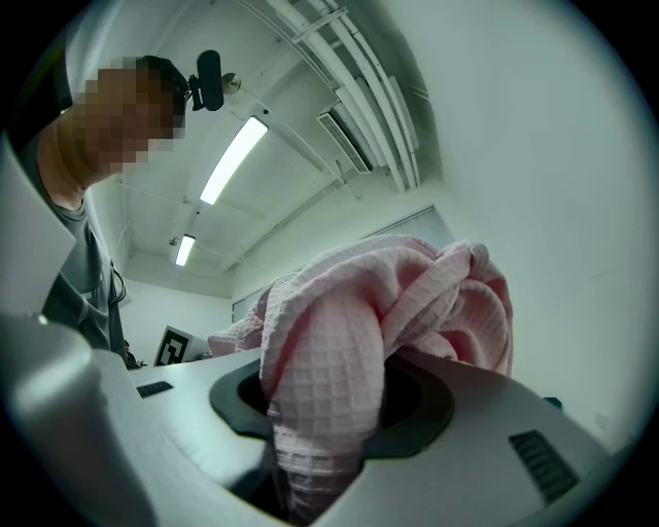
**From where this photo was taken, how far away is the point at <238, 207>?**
246.5 cm

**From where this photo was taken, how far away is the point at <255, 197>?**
239.2 cm

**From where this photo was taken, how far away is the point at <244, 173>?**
191.7 cm

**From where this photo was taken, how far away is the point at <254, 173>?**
197.7 cm

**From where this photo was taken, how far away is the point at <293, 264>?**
285.4 cm

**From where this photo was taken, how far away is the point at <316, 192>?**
249.7 cm

